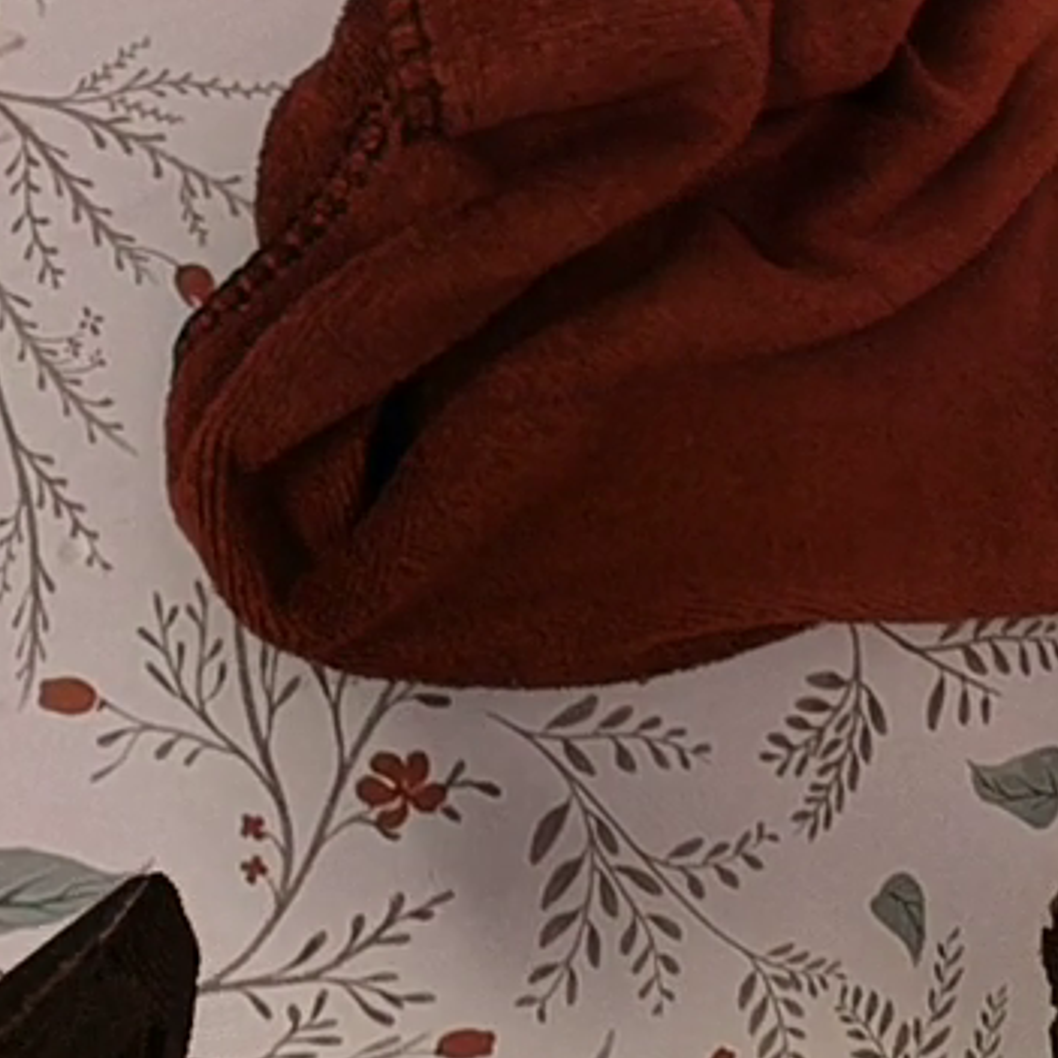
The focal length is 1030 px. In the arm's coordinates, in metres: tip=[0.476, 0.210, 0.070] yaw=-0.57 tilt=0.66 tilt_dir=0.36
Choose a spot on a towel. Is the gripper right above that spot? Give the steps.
Towel: at (791, 230)
Where the gripper would land: (456, 785)
Error right in the picture ≈ 0.052 m
Error up in the picture ≈ 0.086 m
Picture right, in the arm's axes = (cos(yaw), sin(yaw)) = (cos(-0.57), sin(-0.57)) = (0.842, -0.540)
Picture up, in the arm's axes = (-sin(yaw), cos(yaw)) = (0.540, 0.842)
Move = error right · picture right + error up · picture up = 0.052 · (0.842, -0.540) + 0.086 · (0.540, 0.842) = (0.090, 0.044) m
Goal = tip + move = (0.476, 0.210) + (0.090, 0.044) = (0.566, 0.254) m
Length of the move = √(0.090² + 0.044²) = 0.100 m
Lined up (within 0.02 m)? 0.100 ≥ 0.02, so no
